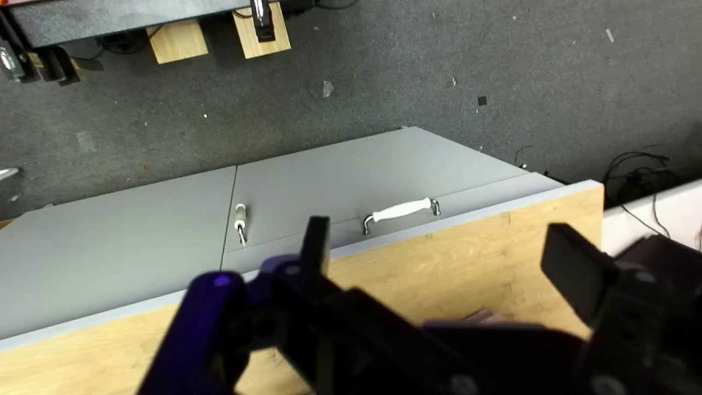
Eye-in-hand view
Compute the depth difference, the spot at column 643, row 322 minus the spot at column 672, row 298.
-21 millimetres
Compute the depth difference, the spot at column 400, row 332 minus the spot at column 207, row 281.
-20 millimetres
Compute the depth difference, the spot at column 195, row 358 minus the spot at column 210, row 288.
-22 millimetres
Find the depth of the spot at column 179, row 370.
80 millimetres
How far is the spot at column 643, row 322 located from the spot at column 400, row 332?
56 millimetres
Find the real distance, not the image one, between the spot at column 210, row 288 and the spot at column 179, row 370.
27 millimetres
